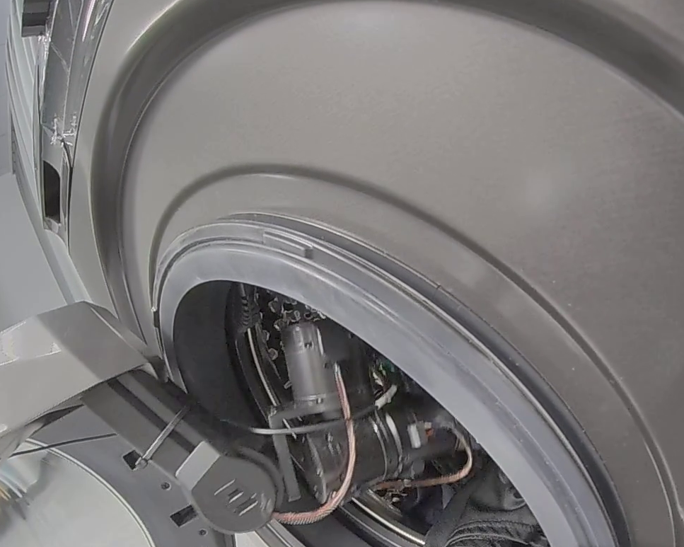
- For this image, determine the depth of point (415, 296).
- 9.1 centimetres.
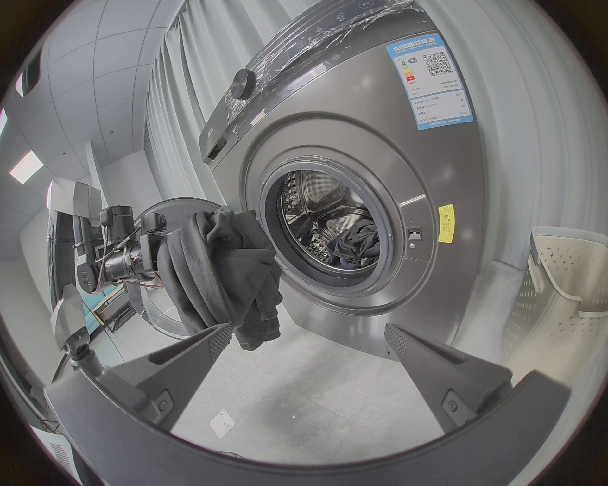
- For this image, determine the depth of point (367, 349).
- 46.3 centimetres.
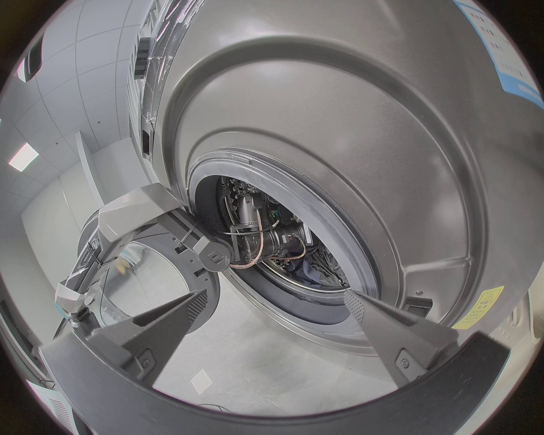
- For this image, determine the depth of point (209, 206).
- 26.5 centimetres.
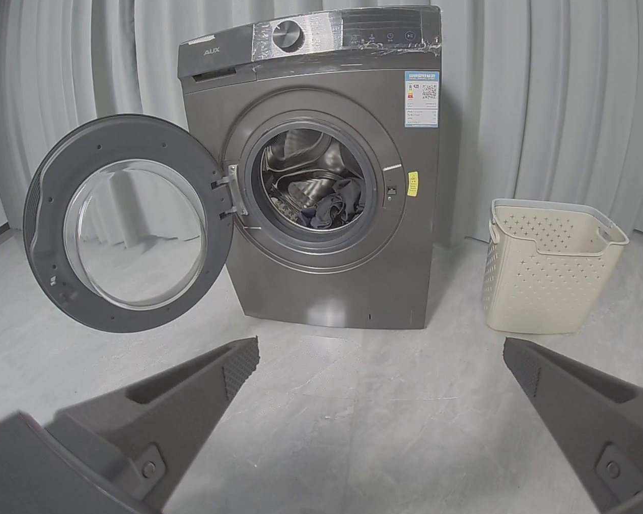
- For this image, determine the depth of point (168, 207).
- 134.4 centimetres.
